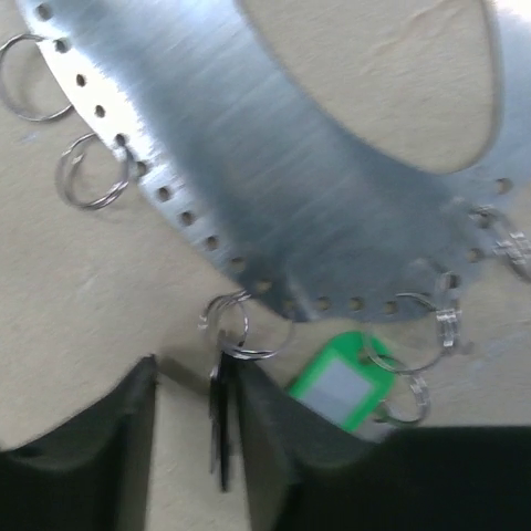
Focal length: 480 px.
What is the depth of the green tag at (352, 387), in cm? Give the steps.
True size: about 2.4 cm
Opposite edges: (316, 356), (375, 407)
Size in pixels = sqrt((375 - 316)^2 + (407 - 356)^2) = 78 px
Distance from the camera = focal length * true size / size in pixels = 480 * 2.4 / 78 = 14.8 cm
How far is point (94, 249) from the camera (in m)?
0.148
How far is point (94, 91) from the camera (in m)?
0.132
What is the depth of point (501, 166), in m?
0.125
